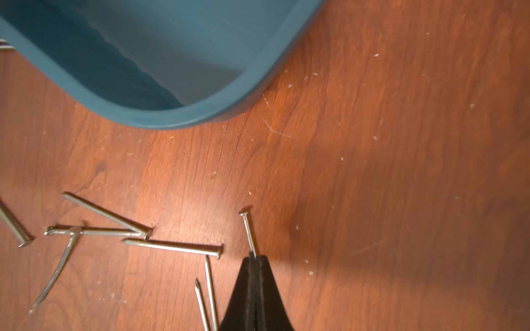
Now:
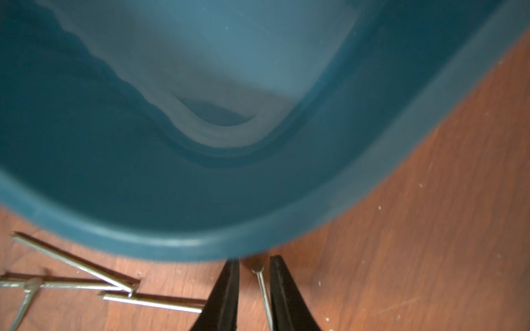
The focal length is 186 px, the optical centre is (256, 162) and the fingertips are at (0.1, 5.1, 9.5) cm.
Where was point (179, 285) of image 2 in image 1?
[183, 231]
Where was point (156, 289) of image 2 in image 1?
[165, 235]
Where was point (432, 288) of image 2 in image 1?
[398, 230]
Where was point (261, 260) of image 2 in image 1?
[247, 207]
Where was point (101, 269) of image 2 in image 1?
[124, 219]
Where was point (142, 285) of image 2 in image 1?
[154, 232]
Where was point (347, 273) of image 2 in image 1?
[321, 217]
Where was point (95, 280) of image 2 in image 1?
[119, 229]
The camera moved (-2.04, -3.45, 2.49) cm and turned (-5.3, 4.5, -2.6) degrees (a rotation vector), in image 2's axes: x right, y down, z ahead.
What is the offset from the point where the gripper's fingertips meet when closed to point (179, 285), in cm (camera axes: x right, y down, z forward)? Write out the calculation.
Match in image 1: (183, 231)
Lens distortion: small
Corrected for the turn = (183, 231) rotated by (5.3, -4.5, 2.6) degrees = (165, 210)
Shift in y = 210 - 285 = -75 px
Pixels from centre = 210 - 162 = 48 px
Depth = (focal length · move down - pixels from centre · move ahead) / shift = (186 · (-3.45) - 48 · 2.49) / (-75) = (-641.7 - 119.52) / (-75) = -761.22 / (-75) = 10.1 cm
Right of the camera ≈ -4.2 cm
Down from the camera ≈ 6.2 cm
Offset = (right, down, depth) - fingertips = (-4.2, 6.2, 10.1) - (0.1, 5.1, 9.5) = (-4.3, 1.1, 0.6) cm
Between the fingers? maybe
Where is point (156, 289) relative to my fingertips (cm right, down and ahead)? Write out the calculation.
Match in image 1: (165, 235)
Lens distortion: small
Corrected for the turn = (165, 235) rotated by (5.3, -4.5, 2.6) degrees = (146, 214)
Shift in y = 214 - 289 = -75 px
Pixels from centre = 214 - 162 = 52 px
Depth = (focal length · move down - pixels from centre · move ahead) / shift = (186 · (-3.45) - 52 · 2.49) / (-75) = (-641.7 - 129.48) / (-75) = -771.18 / (-75) = 10.3 cm
Right of the camera ≈ -5.5 cm
Down from the camera ≈ 6.6 cm
Offset = (right, down, depth) - fingertips = (-5.5, 6.6, 10.3) - (0.1, 5.1, 9.5) = (-5.6, 1.5, 0.8) cm
Between the fingers? no
